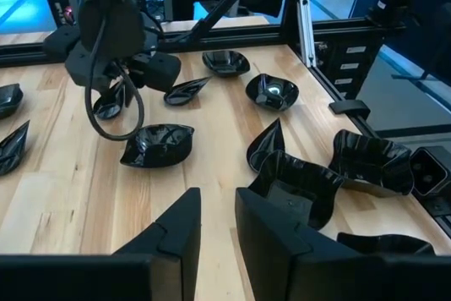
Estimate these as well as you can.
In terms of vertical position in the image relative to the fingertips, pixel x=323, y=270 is further down.
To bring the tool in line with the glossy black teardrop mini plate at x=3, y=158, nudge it left.
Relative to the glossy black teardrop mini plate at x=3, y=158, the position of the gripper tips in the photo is lower.
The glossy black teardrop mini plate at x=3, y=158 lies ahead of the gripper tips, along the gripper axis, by 10.1 inches.
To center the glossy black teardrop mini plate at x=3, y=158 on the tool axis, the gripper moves 10.9 inches left and 3.1 inches down.
